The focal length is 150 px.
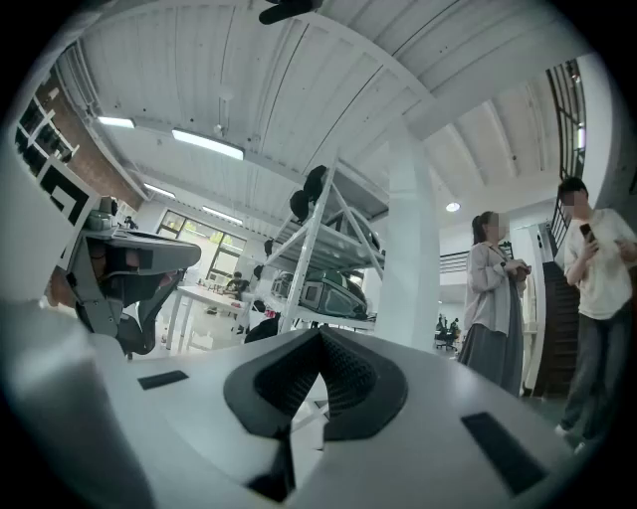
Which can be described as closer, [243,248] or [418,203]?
[418,203]

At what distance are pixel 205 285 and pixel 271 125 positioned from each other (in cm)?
427.9

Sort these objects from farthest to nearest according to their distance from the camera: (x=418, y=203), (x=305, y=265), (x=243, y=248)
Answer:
(x=243, y=248) → (x=418, y=203) → (x=305, y=265)

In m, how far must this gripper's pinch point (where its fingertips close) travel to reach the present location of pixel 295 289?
0.490

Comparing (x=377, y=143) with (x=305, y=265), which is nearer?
(x=305, y=265)

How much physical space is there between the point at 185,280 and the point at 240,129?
14.292 ft

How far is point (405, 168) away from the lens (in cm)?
86.7

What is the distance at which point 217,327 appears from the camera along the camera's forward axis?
8.268 ft

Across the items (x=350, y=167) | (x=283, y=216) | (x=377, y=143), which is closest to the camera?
(x=350, y=167)

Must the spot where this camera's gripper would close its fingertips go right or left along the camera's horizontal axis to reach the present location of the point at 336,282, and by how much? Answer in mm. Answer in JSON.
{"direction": "right", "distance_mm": 96}

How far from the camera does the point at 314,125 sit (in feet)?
4.830

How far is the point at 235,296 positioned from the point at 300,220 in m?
3.462

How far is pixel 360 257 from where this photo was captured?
104.7cm

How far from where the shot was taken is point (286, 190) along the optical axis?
274.2cm

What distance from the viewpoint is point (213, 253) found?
4.145m

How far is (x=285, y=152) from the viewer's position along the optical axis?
6.298 ft

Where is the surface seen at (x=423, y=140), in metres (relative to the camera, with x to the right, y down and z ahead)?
(0.987, -1.073, 1.055)

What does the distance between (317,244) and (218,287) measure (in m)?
4.076

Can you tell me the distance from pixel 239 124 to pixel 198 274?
421.9 centimetres

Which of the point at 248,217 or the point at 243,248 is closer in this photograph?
the point at 248,217

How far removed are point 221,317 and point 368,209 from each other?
155.09 inches

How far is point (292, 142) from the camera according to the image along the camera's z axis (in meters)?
1.746

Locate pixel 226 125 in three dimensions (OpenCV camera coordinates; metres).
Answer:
(-1.106, -1.515, 1.282)

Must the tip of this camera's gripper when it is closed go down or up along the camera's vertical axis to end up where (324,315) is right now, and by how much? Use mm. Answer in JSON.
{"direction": "down", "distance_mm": 239}

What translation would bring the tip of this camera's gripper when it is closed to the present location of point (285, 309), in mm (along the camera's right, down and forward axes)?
(-132, 174, 466)

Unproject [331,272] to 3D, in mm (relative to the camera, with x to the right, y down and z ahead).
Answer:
(66, 108, 808)

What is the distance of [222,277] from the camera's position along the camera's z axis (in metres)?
4.125
